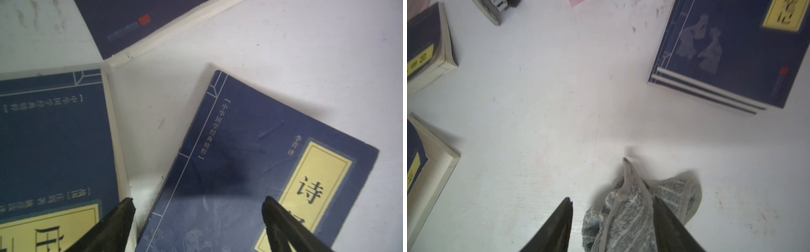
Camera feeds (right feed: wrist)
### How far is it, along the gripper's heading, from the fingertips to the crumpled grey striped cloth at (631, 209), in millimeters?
23 mm

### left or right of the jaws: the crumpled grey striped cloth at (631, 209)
right

